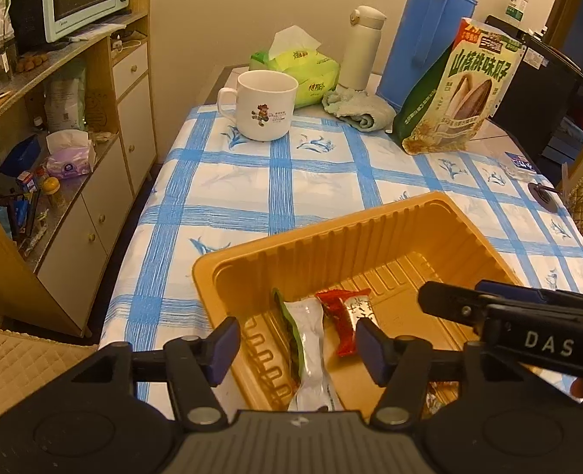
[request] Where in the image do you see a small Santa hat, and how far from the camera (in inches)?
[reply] I don't see a small Santa hat.
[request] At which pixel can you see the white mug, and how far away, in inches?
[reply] (264, 104), 15.3 inches
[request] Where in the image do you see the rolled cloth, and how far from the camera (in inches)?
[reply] (359, 111), 19.2 inches
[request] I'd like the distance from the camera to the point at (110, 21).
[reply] About 28.6 inches.
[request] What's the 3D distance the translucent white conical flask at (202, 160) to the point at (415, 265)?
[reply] No translucent white conical flask in view, so I can't say.
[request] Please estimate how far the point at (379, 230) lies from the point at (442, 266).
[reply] About 3.9 inches.
